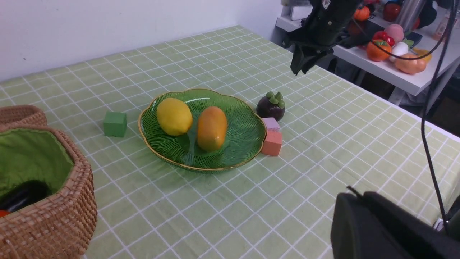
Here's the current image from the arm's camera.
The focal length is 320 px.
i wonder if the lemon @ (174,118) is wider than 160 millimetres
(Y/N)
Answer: N
